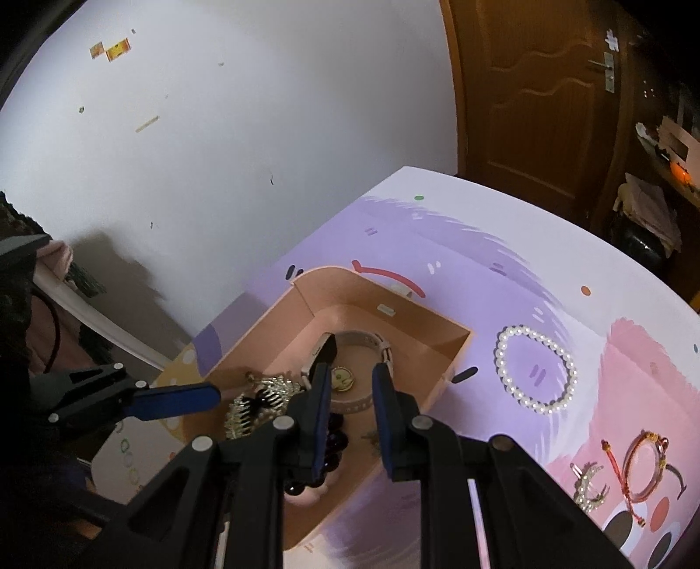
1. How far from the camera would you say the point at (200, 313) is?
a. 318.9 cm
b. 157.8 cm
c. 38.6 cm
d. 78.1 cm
d
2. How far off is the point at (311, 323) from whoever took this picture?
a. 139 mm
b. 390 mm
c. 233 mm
c
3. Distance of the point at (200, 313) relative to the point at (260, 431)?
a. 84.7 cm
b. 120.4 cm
a
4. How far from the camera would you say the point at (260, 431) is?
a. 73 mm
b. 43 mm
a
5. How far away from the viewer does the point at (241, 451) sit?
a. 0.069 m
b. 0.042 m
a
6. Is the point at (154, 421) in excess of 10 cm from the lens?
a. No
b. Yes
b
